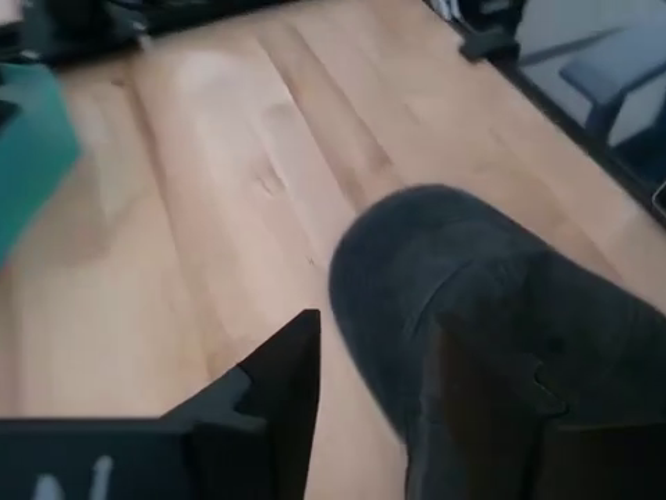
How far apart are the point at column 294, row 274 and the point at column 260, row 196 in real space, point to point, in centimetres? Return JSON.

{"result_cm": 8.0}

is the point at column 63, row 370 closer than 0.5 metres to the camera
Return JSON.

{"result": true}

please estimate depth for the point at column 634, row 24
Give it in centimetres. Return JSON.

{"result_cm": 46.2}

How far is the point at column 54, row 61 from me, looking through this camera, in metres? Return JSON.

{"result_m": 0.456}

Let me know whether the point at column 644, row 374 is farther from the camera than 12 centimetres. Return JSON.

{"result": true}

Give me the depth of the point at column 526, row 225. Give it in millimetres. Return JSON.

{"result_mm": 334}

